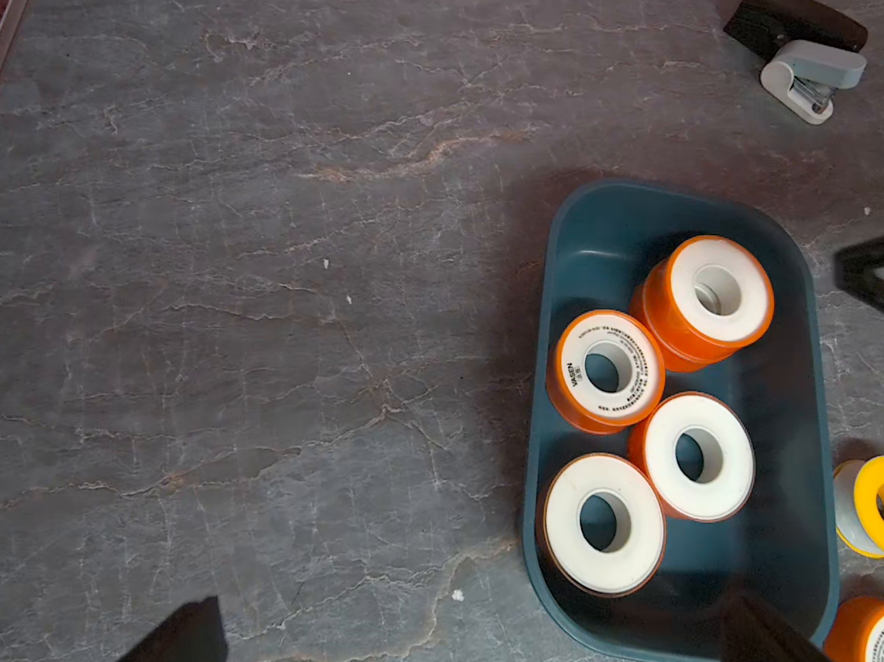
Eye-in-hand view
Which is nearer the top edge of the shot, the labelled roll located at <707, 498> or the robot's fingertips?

the labelled roll located at <707, 498>

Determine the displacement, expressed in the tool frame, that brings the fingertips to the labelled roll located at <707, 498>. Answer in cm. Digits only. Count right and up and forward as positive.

(14, -13, 17)

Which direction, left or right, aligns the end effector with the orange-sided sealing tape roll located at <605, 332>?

right

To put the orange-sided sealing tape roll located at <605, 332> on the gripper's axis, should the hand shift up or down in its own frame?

down

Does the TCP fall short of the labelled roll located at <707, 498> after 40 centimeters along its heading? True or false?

false

